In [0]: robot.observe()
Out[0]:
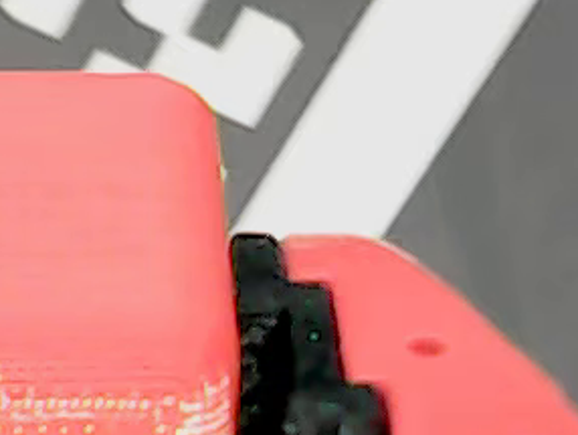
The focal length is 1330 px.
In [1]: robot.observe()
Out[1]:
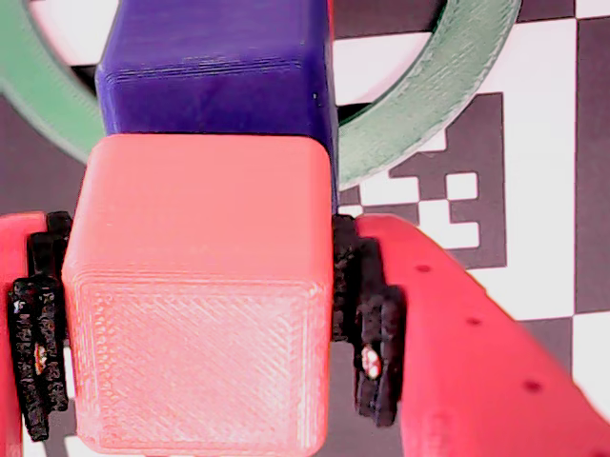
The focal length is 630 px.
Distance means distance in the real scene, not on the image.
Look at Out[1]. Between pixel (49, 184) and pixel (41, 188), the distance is 0.2 cm.
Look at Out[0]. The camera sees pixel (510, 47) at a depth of 18.2 cm.
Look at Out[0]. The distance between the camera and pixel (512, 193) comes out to 19.0 cm.
